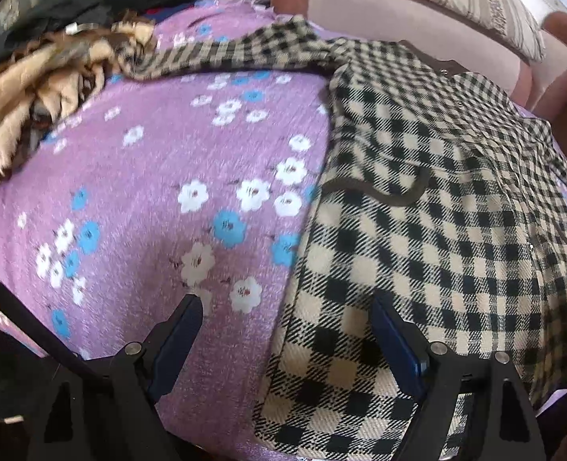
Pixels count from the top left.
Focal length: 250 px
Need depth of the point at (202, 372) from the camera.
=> Roughly 0.111 meters from the viewpoint.
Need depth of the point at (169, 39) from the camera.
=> Roughly 0.328 meters from the viewpoint.
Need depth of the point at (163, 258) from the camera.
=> Roughly 0.138 meters from the viewpoint.
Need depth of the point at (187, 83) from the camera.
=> Roughly 0.246 meters from the viewpoint.
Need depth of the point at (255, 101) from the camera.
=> Roughly 0.228 meters from the viewpoint.
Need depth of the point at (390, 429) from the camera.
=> Roughly 0.089 meters from the viewpoint.
